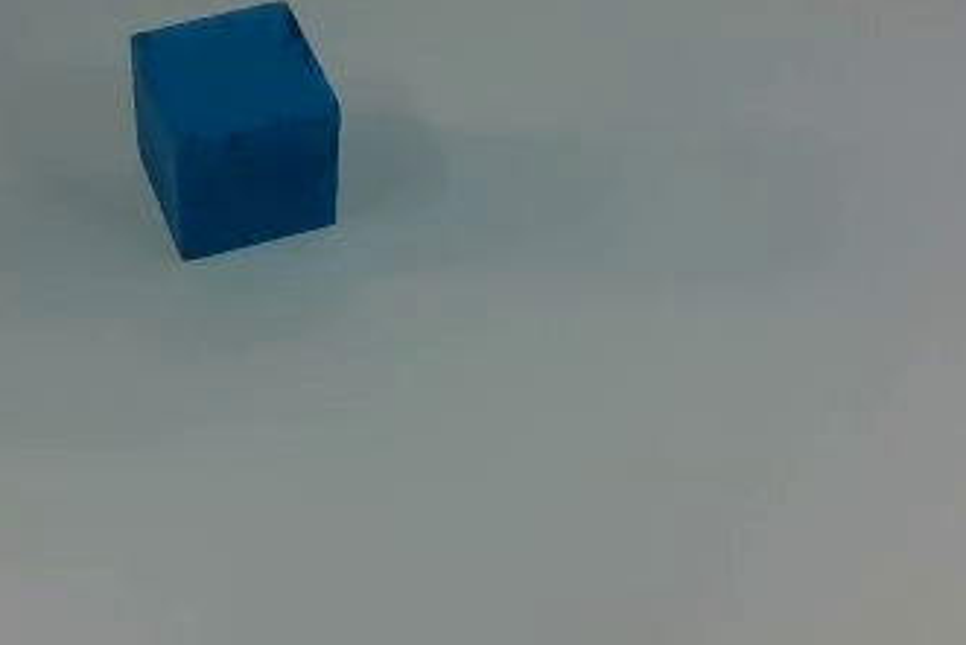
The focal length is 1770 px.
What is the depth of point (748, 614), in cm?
44.7
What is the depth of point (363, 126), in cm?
56.8
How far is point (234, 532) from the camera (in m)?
0.47
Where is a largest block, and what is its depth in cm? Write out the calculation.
Position in the image: (234, 129)
Edge pixels: (212, 16), (265, 244)
Apparent size = sqrt((265 - 212)^2 + (244 - 16)^2) = 234 px
Physical size: about 6.9 cm
Distance from the camera = focal length * physical size / apparent size = 1770 * 6.9 / 234 = 52.2 cm
